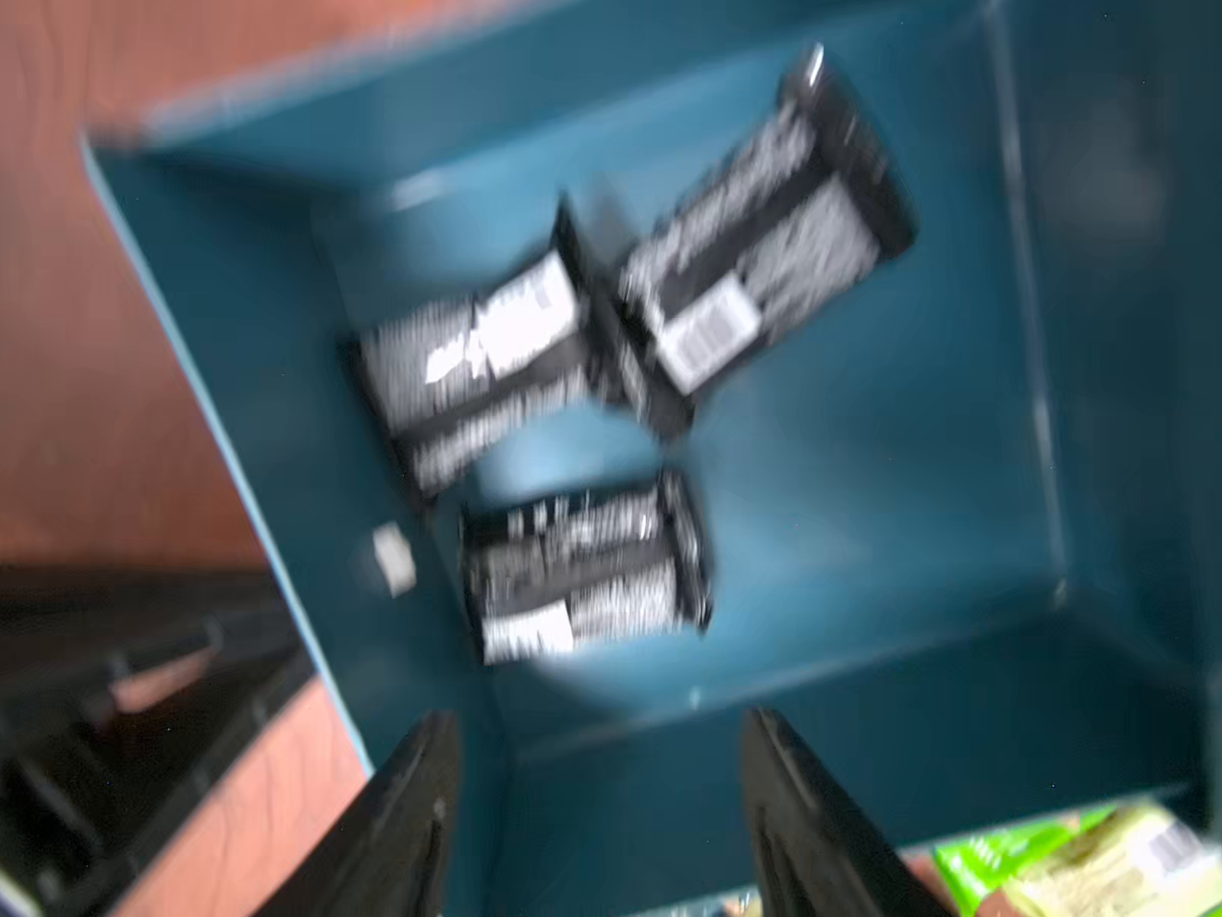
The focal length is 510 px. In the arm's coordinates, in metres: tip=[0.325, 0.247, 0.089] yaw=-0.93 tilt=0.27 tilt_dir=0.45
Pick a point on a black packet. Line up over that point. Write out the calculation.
Black packet: pixel (589, 565)
Spot straight below the gripper: (601, 593)
Offset right in the image ≈ -0.003 m
Offset up in the image ≈ 0.007 m
Image right, in the arm's axes = (cos(yaw), sin(yaw)) = (cos(-0.93), sin(-0.93)) = (0.598, -0.802)
Image up, in the arm's axes = (-sin(yaw), cos(yaw)) = (0.802, 0.598)
Move = offset right × image right + offset up × image up = -0.003 × (0.598, -0.802) + 0.007 × (0.802, 0.598) = (0.004, 0.007) m
New position = tip + move = (0.325, 0.247) + (0.004, 0.007) = (0.329, 0.254) m
Distance to move = √(0.004² + 0.007²) = 0.008 m
Lined up already (within 0.02 m)? 0.008 < 0.02, so yes
